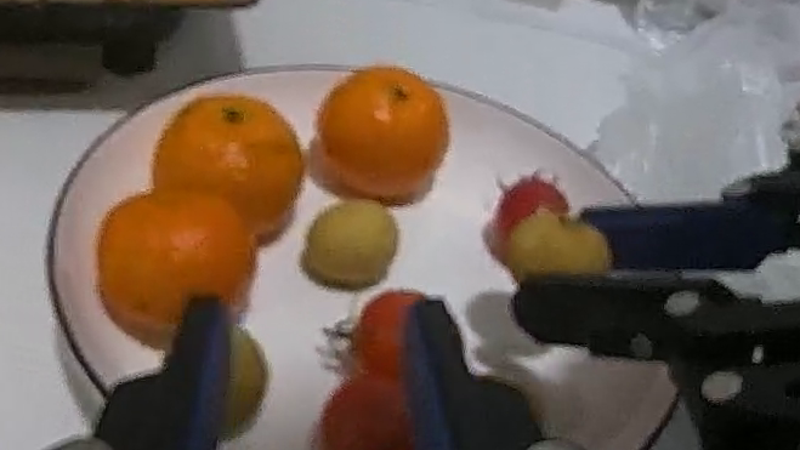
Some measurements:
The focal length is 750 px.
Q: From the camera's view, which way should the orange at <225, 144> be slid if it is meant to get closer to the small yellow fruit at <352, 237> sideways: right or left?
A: right
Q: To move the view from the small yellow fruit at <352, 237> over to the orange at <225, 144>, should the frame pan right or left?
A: left
